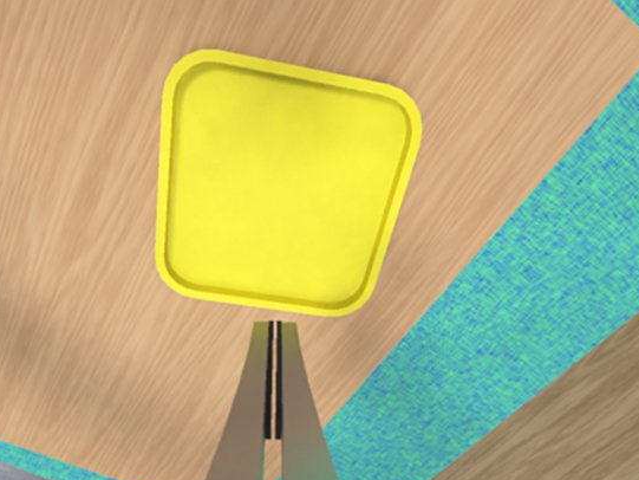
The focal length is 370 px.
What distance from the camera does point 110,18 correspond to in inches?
9.73

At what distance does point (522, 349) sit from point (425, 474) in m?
0.20

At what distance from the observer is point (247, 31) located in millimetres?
263

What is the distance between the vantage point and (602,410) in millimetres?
509

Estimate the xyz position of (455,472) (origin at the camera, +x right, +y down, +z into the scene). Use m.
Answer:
(0.216, 0.378, 0.608)

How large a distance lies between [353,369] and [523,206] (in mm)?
216

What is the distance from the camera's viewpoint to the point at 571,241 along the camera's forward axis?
1.176 feet

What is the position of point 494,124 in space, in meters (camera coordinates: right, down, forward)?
(0.132, -0.088, 0.310)

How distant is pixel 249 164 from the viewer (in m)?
0.29

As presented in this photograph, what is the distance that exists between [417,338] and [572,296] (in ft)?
0.49

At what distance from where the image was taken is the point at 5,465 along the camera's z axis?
1469mm

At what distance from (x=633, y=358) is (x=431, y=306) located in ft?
1.14

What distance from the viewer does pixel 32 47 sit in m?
0.24

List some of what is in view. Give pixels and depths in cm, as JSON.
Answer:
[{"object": "tray", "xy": [279, 182], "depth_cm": 30.0}]

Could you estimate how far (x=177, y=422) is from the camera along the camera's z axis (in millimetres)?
379
